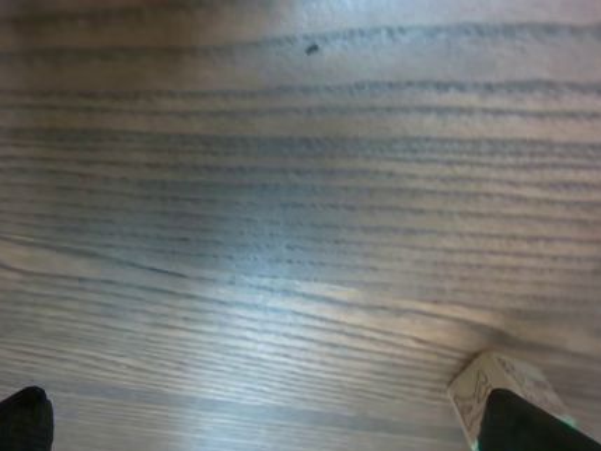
The depth of the cream wooden cube at 496,371 is 185 millimetres.
I need to move sideways to line up with the cream wooden cube at 496,371, and the move is 97 millimetres right.
